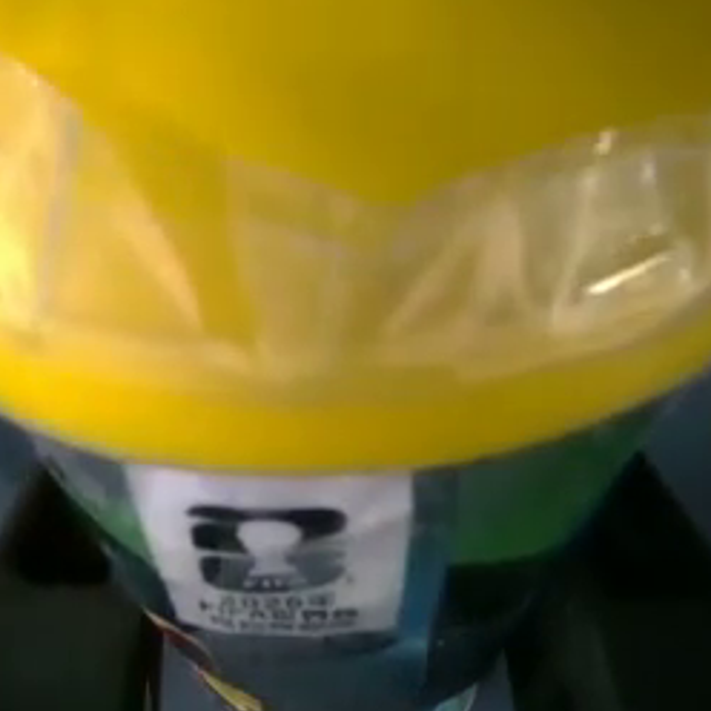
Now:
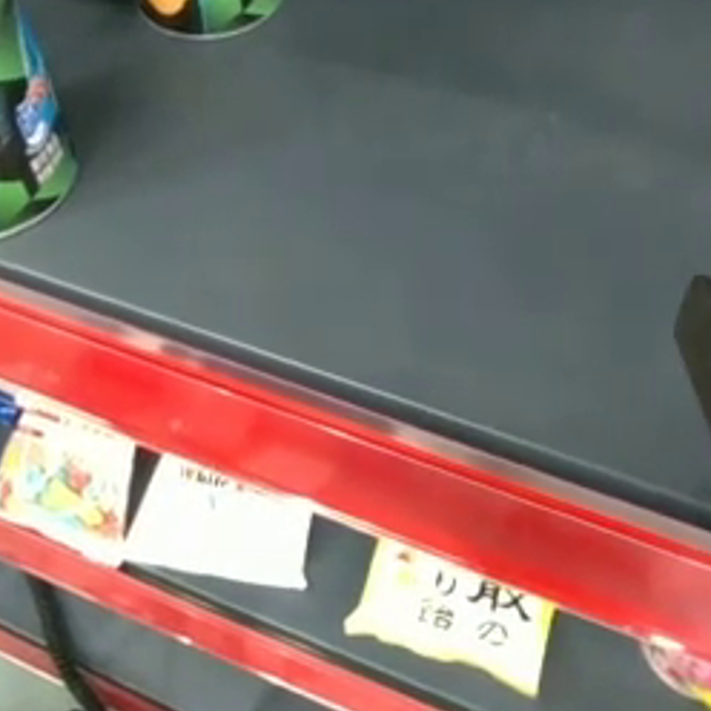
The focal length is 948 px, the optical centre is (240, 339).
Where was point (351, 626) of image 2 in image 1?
out of view
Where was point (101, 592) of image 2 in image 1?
out of view
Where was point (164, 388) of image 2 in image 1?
out of view
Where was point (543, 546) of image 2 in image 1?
out of view
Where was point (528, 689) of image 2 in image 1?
out of view
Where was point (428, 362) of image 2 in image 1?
out of view
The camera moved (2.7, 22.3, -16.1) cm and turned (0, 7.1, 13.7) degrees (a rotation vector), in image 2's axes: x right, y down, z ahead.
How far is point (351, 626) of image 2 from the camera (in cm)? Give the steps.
In image 1: out of view, so can't triangulate
Depth by eye ≈ 64.9 cm
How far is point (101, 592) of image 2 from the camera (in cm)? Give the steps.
In image 1: out of view, so can't triangulate
Depth by eye ≈ 72.4 cm
